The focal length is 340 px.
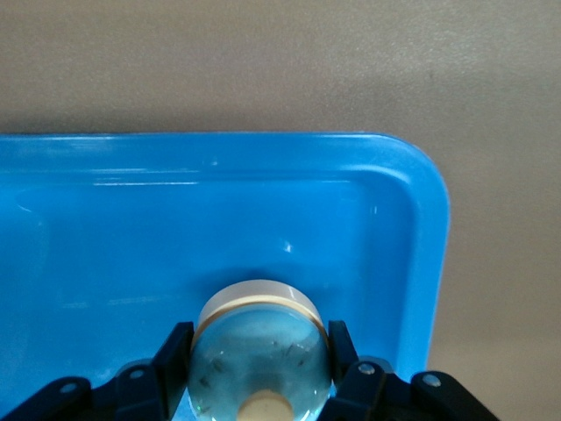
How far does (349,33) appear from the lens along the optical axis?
5.65 inches

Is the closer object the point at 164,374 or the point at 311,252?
the point at 164,374

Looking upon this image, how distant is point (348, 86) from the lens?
0.150m

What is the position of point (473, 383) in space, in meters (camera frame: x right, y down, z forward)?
(0.117, 0.105, 0.205)

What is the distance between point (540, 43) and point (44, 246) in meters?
0.249

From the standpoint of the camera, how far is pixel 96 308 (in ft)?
0.579

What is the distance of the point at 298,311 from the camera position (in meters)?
0.137

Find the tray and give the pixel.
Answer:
(219,175)

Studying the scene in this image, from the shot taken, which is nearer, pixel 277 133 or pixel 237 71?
pixel 277 133

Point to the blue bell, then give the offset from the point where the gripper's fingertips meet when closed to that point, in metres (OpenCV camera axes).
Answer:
(259, 351), offset (0.003, -0.010, -0.042)

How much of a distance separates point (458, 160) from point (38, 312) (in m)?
0.227

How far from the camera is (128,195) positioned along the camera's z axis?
15.9 centimetres

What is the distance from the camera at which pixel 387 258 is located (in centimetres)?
16.1

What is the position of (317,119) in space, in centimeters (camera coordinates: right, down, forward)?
(1.6, -4.2, 15.4)

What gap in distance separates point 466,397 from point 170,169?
4.79 inches

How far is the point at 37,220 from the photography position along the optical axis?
161 millimetres

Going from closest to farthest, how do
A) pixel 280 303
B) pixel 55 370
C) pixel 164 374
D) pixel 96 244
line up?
1. pixel 164 374
2. pixel 280 303
3. pixel 96 244
4. pixel 55 370

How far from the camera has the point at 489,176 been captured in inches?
6.52

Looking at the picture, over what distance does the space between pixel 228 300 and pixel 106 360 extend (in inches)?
3.93
